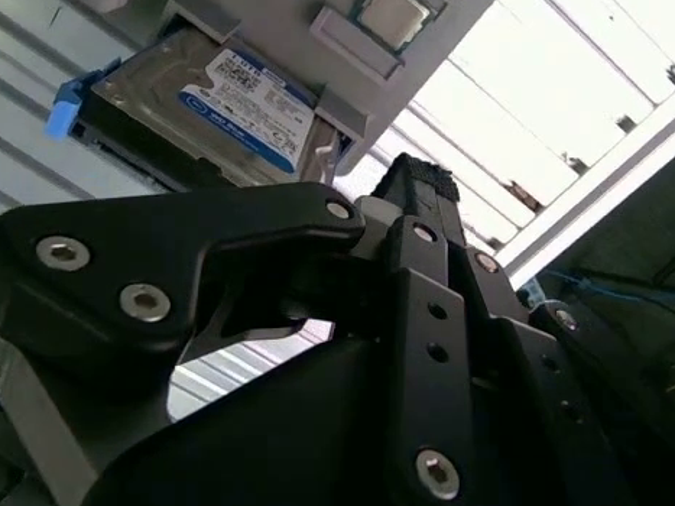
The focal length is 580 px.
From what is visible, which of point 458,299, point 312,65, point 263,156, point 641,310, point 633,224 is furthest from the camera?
point 641,310

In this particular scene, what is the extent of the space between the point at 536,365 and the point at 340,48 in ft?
0.901

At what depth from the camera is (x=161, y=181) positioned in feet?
0.754

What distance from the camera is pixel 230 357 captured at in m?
0.493

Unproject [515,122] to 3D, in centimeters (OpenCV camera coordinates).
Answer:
(11.5, -8.5, 36.0)

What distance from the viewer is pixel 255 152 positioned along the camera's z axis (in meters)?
0.251

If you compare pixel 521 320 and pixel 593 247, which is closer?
pixel 521 320

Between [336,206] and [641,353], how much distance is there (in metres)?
1.599

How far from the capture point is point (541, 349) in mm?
95

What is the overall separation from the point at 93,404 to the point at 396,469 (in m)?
0.037

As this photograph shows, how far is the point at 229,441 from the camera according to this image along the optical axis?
2.58 inches

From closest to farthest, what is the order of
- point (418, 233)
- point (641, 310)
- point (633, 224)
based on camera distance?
point (418, 233) → point (633, 224) → point (641, 310)

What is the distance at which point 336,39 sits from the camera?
326 millimetres

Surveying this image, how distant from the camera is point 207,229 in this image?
91 millimetres

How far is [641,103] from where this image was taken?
345mm

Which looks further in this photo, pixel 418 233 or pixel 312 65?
pixel 312 65

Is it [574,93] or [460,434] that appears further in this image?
[574,93]

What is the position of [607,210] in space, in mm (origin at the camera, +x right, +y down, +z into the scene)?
(189, -30, 386)

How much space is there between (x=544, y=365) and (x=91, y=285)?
0.223 feet

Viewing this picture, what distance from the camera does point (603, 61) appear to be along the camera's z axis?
1.096 feet

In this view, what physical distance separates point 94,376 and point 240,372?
17.42 inches

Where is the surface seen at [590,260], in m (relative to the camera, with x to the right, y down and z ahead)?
(0.611, 0.020, 1.345)

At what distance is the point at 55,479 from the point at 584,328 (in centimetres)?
9.3
